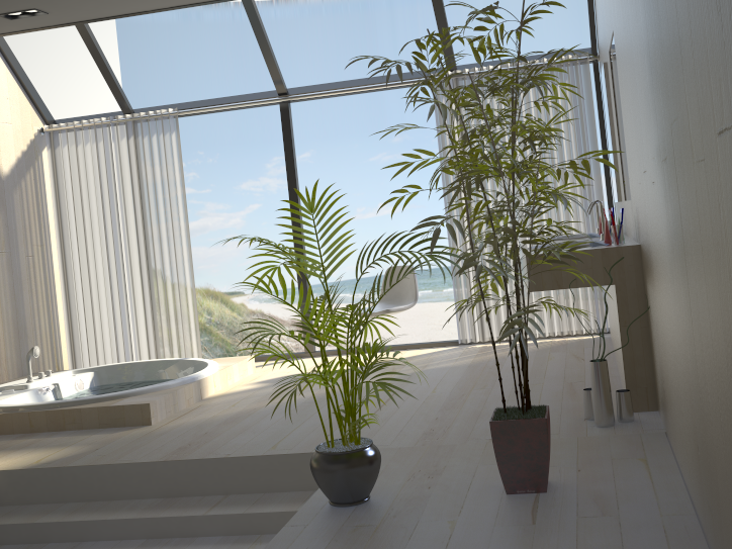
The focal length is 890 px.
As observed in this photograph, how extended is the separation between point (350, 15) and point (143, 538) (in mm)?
14510

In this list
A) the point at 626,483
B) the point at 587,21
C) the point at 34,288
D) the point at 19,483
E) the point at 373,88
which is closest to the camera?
the point at 626,483

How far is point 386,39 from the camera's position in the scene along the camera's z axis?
17150 mm

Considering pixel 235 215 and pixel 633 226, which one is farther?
pixel 235 215

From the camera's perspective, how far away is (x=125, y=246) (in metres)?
7.44

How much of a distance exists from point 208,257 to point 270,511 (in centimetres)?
1331

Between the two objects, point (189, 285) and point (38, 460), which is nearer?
point (38, 460)

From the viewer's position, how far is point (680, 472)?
3.22m

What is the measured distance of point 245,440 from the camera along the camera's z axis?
453cm

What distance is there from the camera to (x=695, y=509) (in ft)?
9.28

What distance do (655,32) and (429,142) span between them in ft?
48.8

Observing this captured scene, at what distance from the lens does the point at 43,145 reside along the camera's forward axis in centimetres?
755

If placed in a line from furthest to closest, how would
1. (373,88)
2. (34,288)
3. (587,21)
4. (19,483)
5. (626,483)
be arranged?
(587,21)
(34,288)
(373,88)
(19,483)
(626,483)

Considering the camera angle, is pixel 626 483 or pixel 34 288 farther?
pixel 34 288

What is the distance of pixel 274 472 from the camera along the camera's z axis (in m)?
4.16

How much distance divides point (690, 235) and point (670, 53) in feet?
1.47

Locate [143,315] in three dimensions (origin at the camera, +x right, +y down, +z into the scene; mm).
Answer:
(-1818, 332, 7470)

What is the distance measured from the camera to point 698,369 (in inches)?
90.8

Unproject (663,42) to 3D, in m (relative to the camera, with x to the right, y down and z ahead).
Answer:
(0.77, -0.60, 2.25)

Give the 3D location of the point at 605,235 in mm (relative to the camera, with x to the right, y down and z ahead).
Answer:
(1169, -192, 4320)

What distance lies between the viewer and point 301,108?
17.2 metres

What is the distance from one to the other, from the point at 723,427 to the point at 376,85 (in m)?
5.24

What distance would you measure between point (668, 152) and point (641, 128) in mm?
901
